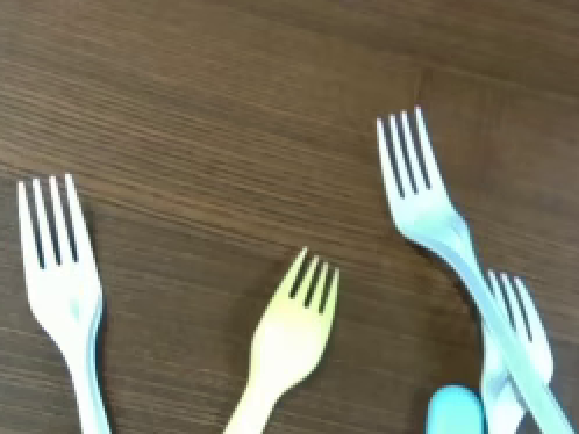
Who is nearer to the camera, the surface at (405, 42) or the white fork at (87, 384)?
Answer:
It looks like the white fork at (87, 384) is nearer.
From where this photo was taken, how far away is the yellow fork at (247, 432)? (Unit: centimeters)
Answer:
The camera is 26.8 centimeters from the yellow fork at (247, 432).
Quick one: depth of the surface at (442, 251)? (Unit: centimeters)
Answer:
Maybe 31.0 centimeters.
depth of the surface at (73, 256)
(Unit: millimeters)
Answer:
269 millimeters.
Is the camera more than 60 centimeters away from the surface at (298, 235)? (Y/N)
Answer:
N
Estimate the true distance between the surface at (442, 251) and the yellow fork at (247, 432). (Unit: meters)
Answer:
They're about 0.106 meters apart.
